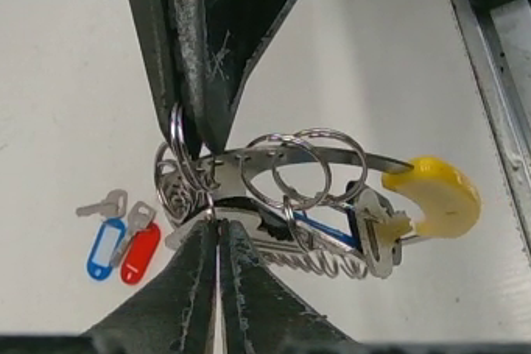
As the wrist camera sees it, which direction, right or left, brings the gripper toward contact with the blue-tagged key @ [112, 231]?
left

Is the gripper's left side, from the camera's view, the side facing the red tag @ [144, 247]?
yes

